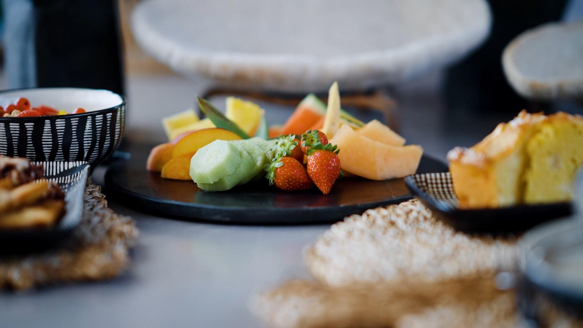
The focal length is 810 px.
The actual length of the fresh fruit platter is close to 0.298 metres.
Looking at the cantaloupe melon slice near column 374, row 156 and the slice of yellow cake near column 494, row 164, what sits nearer the lens is the slice of yellow cake.
End to end, the dark serving tray near column 252, row 198 spans about 0.286 metres.
